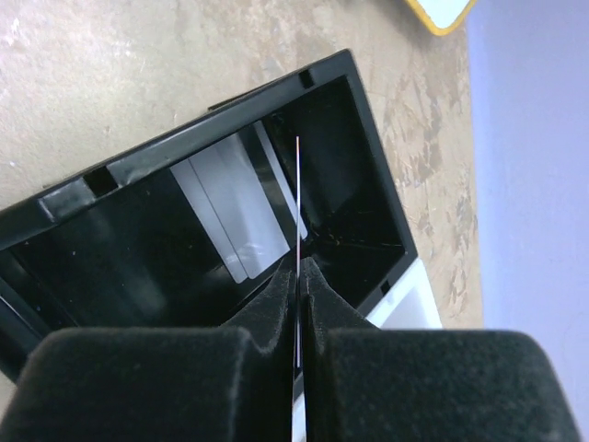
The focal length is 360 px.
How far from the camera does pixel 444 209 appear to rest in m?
0.378

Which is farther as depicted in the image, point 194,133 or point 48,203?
point 194,133

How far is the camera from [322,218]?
9.33 inches

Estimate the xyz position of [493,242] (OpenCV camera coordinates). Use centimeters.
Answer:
(24.1, 2.1, 44.8)

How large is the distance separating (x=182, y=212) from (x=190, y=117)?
0.053 metres

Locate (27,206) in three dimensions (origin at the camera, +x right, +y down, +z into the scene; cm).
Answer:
(-7.1, -0.5, 9.3)

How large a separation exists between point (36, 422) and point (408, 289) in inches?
7.58

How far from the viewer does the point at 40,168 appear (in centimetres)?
15.5

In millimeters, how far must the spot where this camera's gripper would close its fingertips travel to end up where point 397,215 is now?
73

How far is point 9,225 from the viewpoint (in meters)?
0.095

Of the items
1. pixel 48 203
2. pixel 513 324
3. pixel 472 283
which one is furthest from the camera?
pixel 513 324

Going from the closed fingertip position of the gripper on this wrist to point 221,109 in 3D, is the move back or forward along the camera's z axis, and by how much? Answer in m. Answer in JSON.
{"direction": "back", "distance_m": 0.026}

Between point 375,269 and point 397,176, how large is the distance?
0.477 ft

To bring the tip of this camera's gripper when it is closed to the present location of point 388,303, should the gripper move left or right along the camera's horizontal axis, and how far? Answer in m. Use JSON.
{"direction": "right", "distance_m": 0.048}

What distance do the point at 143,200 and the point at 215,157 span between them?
0.152 feet

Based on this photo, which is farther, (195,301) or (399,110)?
(399,110)

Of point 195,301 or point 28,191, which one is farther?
point 195,301

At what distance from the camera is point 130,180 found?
106mm

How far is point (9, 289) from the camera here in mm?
117

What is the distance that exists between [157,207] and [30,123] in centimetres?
6.3

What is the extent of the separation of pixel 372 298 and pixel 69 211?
0.455 feet

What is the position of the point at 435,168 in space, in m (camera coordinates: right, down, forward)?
(0.136, -0.058, 0.362)

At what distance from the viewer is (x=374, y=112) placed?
0.297 m

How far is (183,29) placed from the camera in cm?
19.2

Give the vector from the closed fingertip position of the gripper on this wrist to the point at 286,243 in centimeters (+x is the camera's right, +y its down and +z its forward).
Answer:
(-0.8, -0.4, 8.9)

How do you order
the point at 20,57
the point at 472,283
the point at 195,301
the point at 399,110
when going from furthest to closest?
the point at 472,283, the point at 399,110, the point at 195,301, the point at 20,57

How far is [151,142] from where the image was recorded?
0.110 metres
